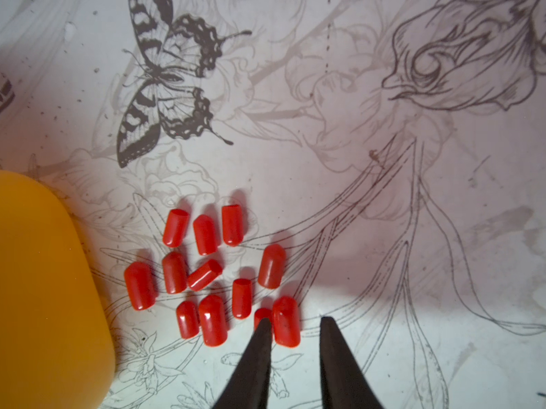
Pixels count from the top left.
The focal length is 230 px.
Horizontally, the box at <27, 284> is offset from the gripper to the left.
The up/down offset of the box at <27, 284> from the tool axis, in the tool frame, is 0.01 m up.
